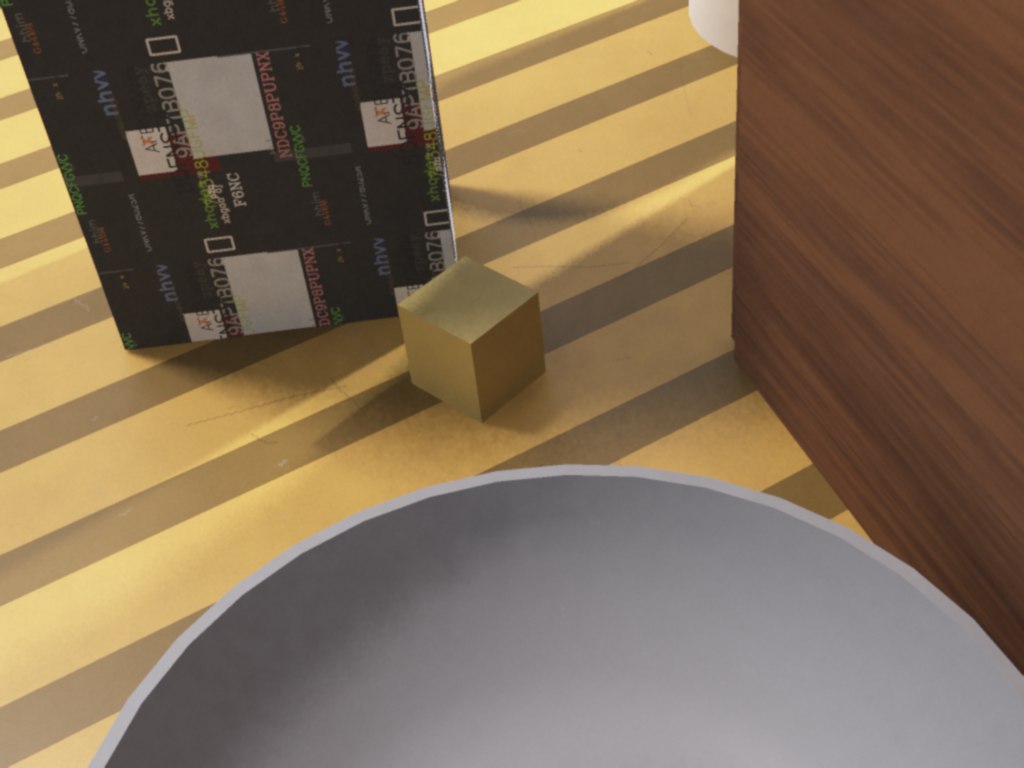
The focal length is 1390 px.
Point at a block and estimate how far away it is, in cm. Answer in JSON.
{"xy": [473, 338], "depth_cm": 34.1}
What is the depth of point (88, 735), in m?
0.297
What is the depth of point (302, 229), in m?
0.370
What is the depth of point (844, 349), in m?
0.302
